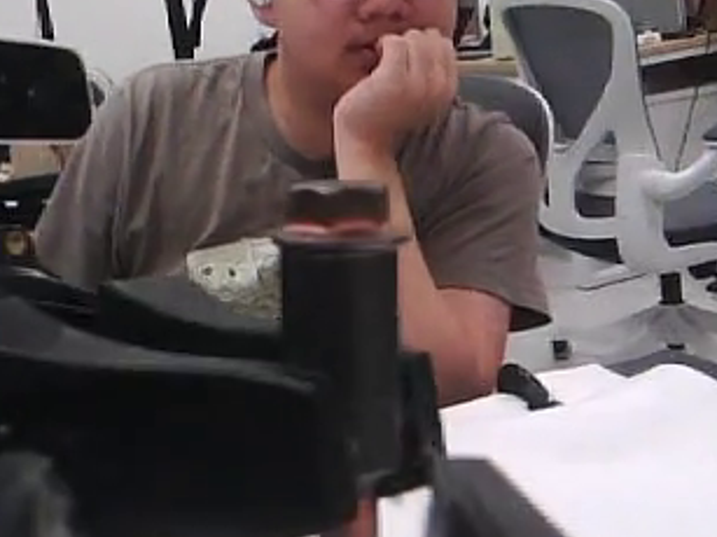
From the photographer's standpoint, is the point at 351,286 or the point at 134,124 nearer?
the point at 351,286

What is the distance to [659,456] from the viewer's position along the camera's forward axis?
75.1cm

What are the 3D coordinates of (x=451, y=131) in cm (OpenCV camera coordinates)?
(7.5, -11.0, 92.6)

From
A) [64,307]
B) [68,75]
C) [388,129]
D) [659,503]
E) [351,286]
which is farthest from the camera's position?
[388,129]

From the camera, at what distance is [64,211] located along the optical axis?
0.98m

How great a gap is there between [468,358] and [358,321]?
71.7 centimetres

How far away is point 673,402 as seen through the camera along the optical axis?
806mm

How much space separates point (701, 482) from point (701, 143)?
2.15m

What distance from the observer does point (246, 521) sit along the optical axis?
166mm

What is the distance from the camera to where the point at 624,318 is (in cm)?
334.6

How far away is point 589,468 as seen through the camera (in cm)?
74.4

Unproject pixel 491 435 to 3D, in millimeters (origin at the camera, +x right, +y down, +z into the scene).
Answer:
(91, 115, 810)

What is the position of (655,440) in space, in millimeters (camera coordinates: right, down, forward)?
(191, 111, 774)

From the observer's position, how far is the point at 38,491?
4.10 inches

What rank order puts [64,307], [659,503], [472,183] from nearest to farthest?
[64,307], [659,503], [472,183]

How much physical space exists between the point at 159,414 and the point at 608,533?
0.53 meters

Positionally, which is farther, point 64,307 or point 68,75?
point 68,75

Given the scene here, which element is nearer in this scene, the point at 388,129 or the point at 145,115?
the point at 388,129

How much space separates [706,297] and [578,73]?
2.888ft

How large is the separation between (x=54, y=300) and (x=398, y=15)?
692 millimetres

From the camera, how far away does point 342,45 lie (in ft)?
2.93

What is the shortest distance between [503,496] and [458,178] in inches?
32.46

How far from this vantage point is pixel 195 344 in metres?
0.21
